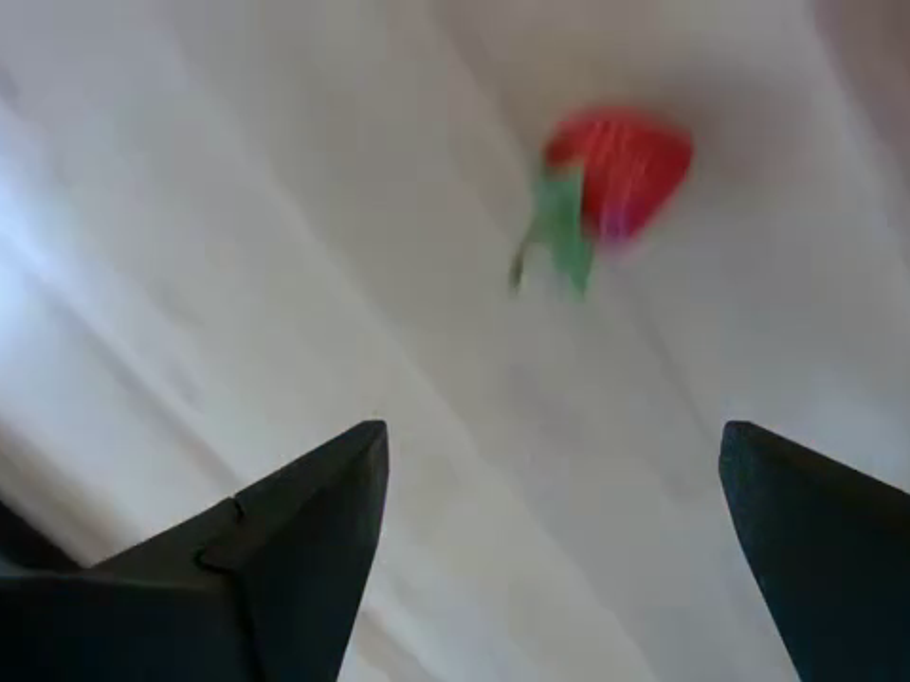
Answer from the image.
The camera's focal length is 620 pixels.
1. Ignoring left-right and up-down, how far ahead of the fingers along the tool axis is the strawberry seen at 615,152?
0.047 m
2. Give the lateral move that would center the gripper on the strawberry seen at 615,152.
0.012 m to the right
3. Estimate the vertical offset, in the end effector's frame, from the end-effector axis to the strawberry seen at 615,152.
0.049 m up
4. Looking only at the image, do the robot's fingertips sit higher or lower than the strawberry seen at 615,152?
lower
